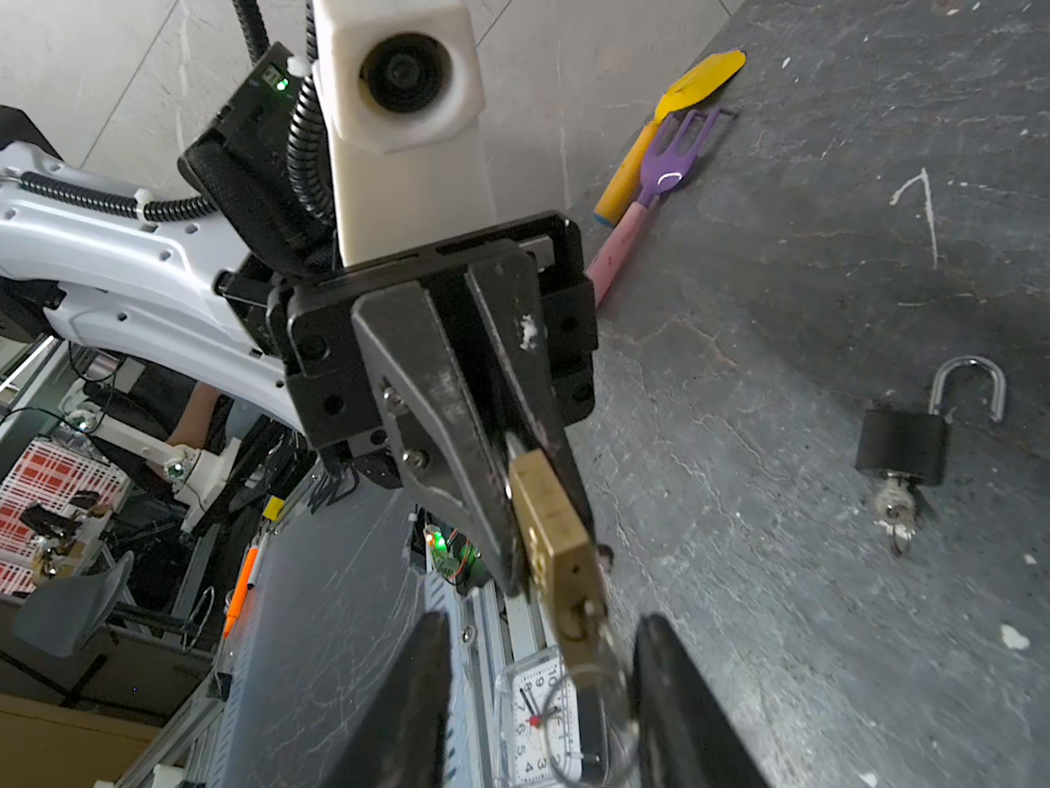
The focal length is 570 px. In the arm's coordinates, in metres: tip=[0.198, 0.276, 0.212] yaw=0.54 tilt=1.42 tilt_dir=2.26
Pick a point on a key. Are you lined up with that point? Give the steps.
Key: at (591, 652)
Going straight down, the gripper lands at: (575, 657)
Gap right in the picture ~ 0.001 m
Gap up in the picture ~ 0.001 m
Picture right, in the arm's axes = (cos(yaw), sin(yaw)) = (cos(0.54), sin(0.54)) = (0.858, 0.514)
Picture up, in the arm's axes = (-sin(yaw), cos(yaw)) = (-0.514, 0.858)
Move = gap right * picture right + gap up * picture up = 0.001 * (0.858, 0.514) + 0.001 * (-0.514, 0.858) = (0.000, 0.001) m
Target = tip + move = (0.198, 0.276) + (0.000, 0.001) = (0.198, 0.277) m
Length of the move = sqrt(0.000**2 + 0.001**2) = 0.001 m
Lined up (within 0.02 m)? 0.001 < 0.02, so yes
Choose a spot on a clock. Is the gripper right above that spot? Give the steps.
Clock: at (538, 728)
Going straight down, the gripper lands at: (575, 657)
Gap right in the picture ~ -0.177 m
Gap up in the picture ~ 0.065 m, after correcting for the viewing angle (in raw pixels, the point is below the landing spot)
Picture right, in the arm's axes = (cos(yaw), sin(yaw)) = (cos(0.54), sin(0.54)) = (0.858, 0.514)
Picture up, in the arm's axes = (-sin(yaw), cos(yaw)) = (-0.514, 0.858)
Move = gap right * picture right + gap up * picture up = -0.177 * (0.858, 0.514) + 0.065 * (-0.514, 0.858) = (-0.185, -0.035) m
Target = tip + move = (0.198, 0.276) + (-0.185, -0.035) = (0.013, 0.241) m
Length of the move = sqrt((-0.185)**2 + (-0.035)**2) = 0.188 m
Lined up (within 0.02 m)? 0.188 >= 0.02, so no
